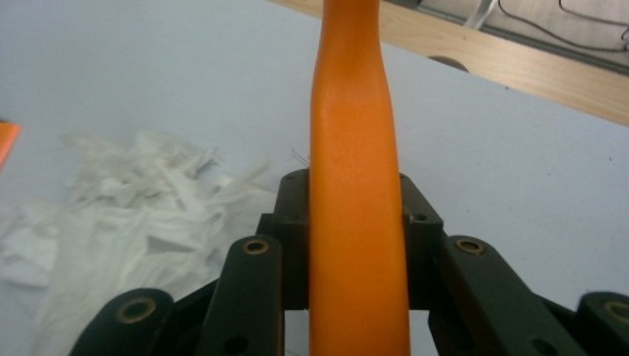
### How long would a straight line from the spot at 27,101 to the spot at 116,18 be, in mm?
112mm

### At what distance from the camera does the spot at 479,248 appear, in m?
0.071m

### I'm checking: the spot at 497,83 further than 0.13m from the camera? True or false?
true

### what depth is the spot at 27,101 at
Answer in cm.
23.7cm

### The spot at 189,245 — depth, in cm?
16.8cm

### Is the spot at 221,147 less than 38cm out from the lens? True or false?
true

